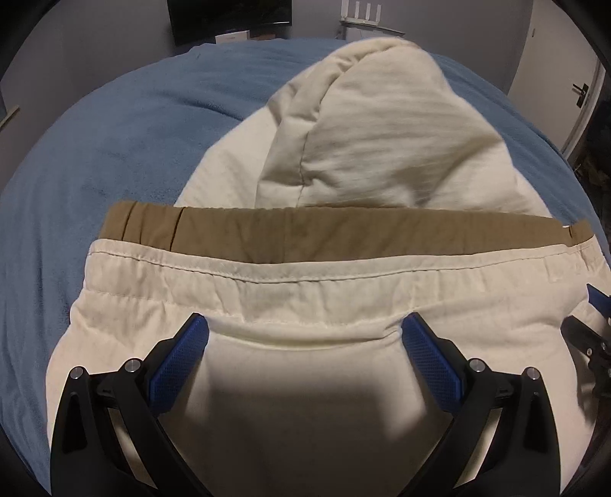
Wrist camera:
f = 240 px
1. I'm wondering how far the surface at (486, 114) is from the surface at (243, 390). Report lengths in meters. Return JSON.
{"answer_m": 0.557}
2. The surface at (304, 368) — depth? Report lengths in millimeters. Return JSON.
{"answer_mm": 107}
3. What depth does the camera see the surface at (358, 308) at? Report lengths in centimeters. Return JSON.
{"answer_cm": 11.8}
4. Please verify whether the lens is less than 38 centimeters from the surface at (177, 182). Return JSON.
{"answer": true}
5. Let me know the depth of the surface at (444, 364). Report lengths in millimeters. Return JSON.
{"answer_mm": 72}
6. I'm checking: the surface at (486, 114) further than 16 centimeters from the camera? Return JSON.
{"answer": true}
